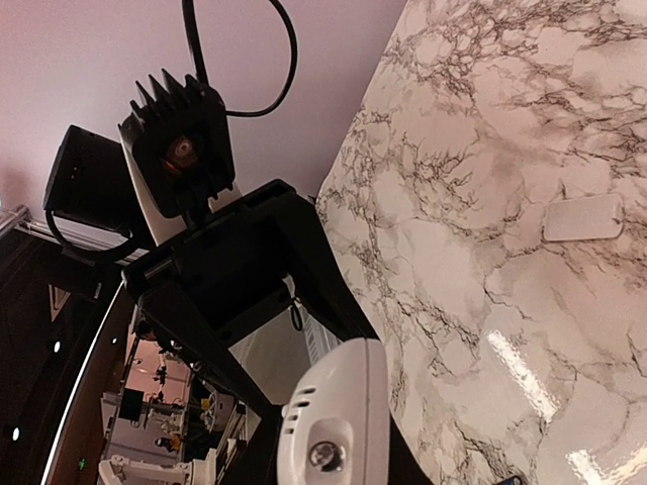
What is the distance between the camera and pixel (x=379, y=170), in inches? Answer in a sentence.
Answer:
The depth of pixel (x=379, y=170) is 19.3 inches.
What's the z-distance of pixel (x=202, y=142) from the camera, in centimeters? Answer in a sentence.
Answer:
From where the picture was taken, pixel (x=202, y=142) is about 12.1 centimeters away.
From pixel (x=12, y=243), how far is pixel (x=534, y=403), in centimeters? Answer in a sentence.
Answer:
The distance separating pixel (x=12, y=243) and pixel (x=534, y=403) is roughly 441.6 centimeters.
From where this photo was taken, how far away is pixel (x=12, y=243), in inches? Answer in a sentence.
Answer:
Pixel (x=12, y=243) is at a depth of 112.3 inches.
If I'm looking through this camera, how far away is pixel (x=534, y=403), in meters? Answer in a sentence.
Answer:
From where the picture was taken, pixel (x=534, y=403) is about 0.172 meters away.
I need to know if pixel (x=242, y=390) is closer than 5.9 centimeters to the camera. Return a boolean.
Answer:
False
